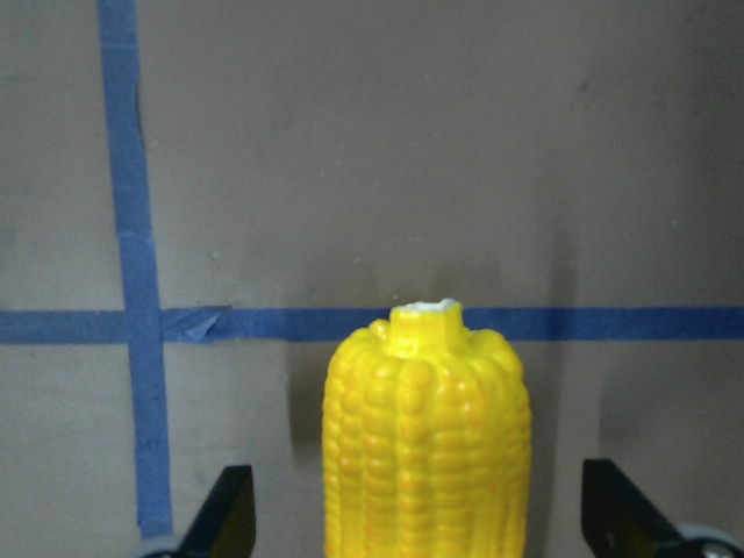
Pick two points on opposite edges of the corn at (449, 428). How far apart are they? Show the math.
True size ≈ 5.0 cm
Opposite edges: (322, 428), (530, 428)
Apparent size = 530 - 322 = 208 px
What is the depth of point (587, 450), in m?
0.164
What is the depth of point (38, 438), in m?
0.161
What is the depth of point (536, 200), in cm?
15.0
